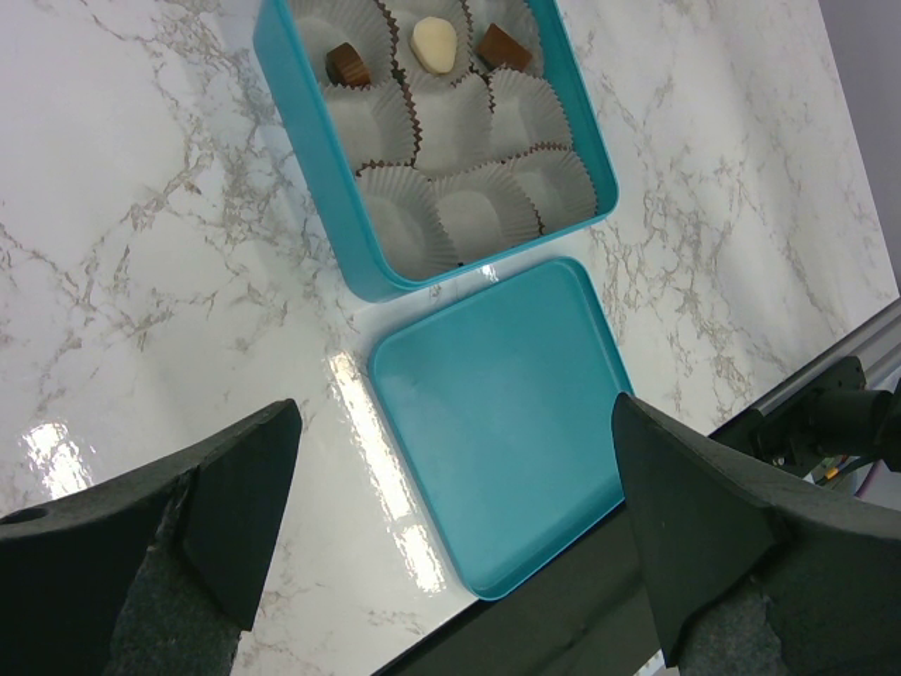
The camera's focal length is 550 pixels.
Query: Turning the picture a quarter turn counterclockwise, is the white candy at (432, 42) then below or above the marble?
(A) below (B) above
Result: (B) above
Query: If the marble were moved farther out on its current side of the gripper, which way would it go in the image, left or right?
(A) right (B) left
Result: (B) left
